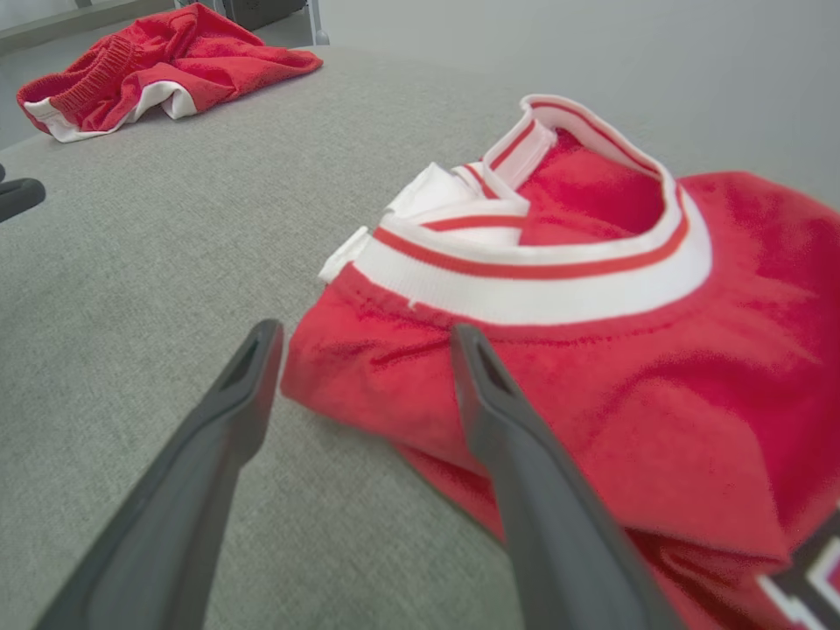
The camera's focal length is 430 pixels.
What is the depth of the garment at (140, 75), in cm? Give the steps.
Physical size: about 20.4 cm
Opposite edges: (28, 116), (253, 35)
Size in pixels = sqrt((253 - 28)^2 + (116 - 35)^2) = 239 px
Distance from the camera = focal length * physical size / size in pixels = 430 * 20.4 / 239 = 36.7 cm
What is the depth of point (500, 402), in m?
0.081
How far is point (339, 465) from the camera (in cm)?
13.4
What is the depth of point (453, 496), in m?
0.115
